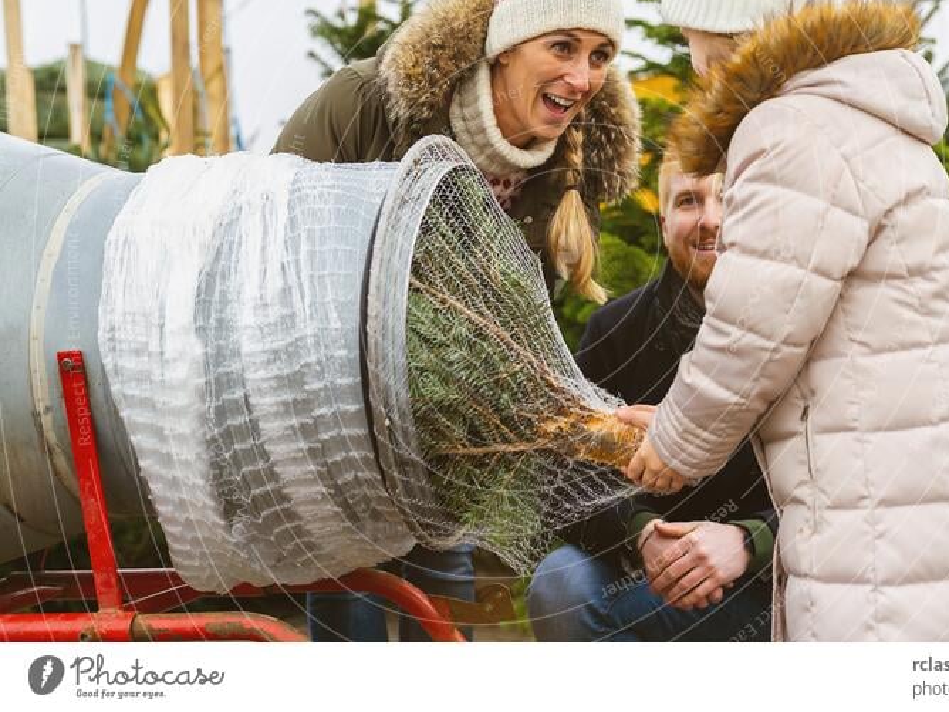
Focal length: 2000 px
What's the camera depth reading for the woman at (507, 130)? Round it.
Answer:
3.2 m
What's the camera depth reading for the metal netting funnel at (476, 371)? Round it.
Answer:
3.0 m
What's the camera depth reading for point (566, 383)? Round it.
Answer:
3.1 m
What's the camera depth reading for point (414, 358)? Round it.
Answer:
2.9 m
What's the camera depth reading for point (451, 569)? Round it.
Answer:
3.5 m
